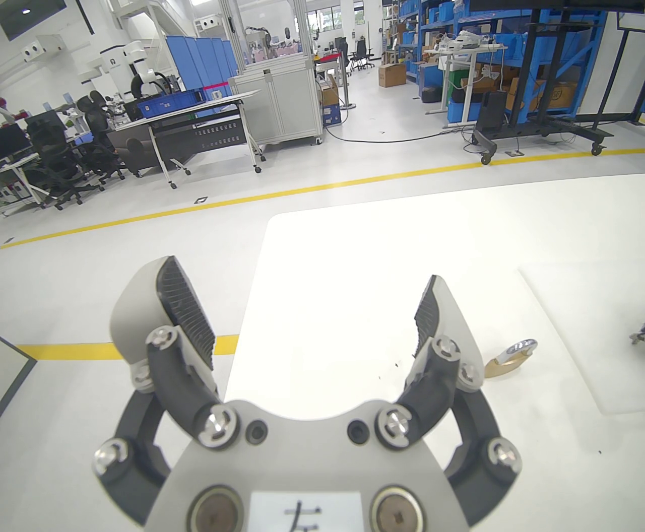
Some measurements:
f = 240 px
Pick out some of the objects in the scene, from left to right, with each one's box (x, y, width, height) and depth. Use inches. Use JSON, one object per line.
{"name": "white desk", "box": [115, 90, 150, 99], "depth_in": 133.1}
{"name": "blue plastic bin", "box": [138, 89, 69, 29], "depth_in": 97.5}
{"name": "white desk", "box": [226, 175, 419, 357], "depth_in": 12.9}
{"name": "cardboard box", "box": [378, 63, 29, 25], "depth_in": 203.9}
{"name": "blue plastic bin", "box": [447, 98, 34, 25], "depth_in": 107.8}
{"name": "black wheeled stand", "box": [472, 9, 141, 156], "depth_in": 81.4}
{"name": "small metal part", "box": [485, 339, 53, 39], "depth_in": 8.9}
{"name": "cardboard box", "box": [506, 78, 71, 33], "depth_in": 86.4}

